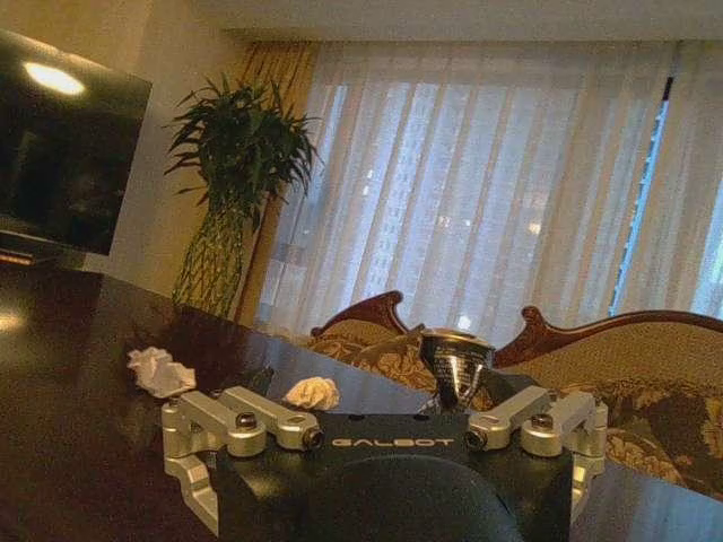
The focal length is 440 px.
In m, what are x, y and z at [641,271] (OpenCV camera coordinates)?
(1.351, -0.016, 2.079)

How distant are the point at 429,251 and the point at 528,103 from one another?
953 mm

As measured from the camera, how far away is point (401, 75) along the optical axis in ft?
8.89

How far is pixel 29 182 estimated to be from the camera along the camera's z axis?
214.5 centimetres

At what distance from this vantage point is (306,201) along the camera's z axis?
114.69 inches

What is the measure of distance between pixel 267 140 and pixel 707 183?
2040 mm

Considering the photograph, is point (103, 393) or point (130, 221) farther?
point (130, 221)

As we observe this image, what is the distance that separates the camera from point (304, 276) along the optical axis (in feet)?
9.38

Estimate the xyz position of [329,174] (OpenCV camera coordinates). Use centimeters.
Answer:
(-17.5, -65.1, 286.2)

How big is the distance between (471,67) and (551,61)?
0.43m

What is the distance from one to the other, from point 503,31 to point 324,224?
1.45 meters

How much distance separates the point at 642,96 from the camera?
213.9 centimetres

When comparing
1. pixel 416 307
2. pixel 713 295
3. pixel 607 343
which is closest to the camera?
pixel 607 343

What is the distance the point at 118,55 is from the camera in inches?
98.49

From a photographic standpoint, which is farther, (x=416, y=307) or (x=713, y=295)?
(x=416, y=307)

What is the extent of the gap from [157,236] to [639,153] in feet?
9.14

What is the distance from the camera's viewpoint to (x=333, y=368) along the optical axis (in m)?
0.56

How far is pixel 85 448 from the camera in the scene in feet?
0.77

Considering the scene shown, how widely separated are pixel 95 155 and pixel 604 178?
257.5cm

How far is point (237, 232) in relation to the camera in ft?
7.30

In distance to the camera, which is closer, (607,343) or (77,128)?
(607,343)

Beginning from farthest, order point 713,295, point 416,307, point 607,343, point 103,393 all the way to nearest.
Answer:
point 416,307, point 713,295, point 607,343, point 103,393

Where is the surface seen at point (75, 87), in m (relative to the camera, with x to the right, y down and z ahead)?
(-1.398, -0.933, 2.173)
